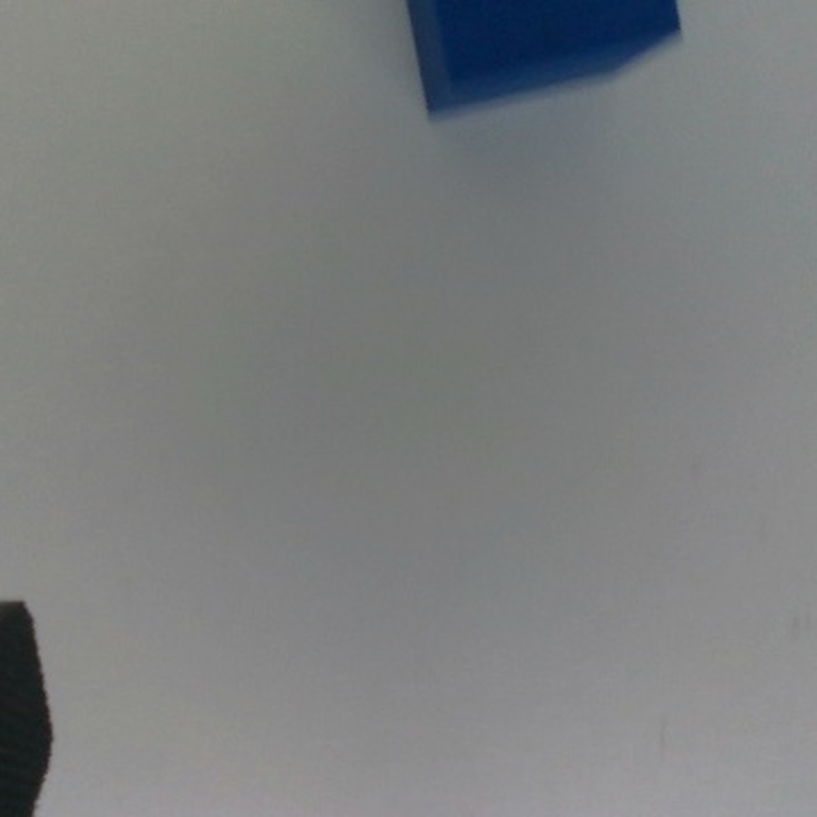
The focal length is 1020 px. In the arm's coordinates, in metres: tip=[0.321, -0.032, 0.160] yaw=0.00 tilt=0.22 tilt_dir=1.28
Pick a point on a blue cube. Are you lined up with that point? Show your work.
Blue cube: pixel (502, 46)
Spot straight below the gripper: (382, 412)
Error right in the picture ≈ 0.027 m
Error up in the picture ≈ 0.086 m
Picture right, in the arm's axes = (cos(yaw), sin(yaw)) = (cos(0.00), sin(0.00)) = (1.000, 0.000)
Picture up, in the arm's axes = (-sin(yaw), cos(yaw)) = (0.000, 1.000)
Move = error right × picture right + error up × picture up = 0.027 × (1.000, 0.000) + 0.086 × (0.000, 1.000) = (0.027, 0.086) m
New position = tip + move = (0.321, -0.032) + (0.027, 0.086) = (0.348, 0.054) m
Length of the move = √(0.027² + 0.086²) = 0.090 m
Lined up (within 0.02 m)? 0.090 ≥ 0.02, so no
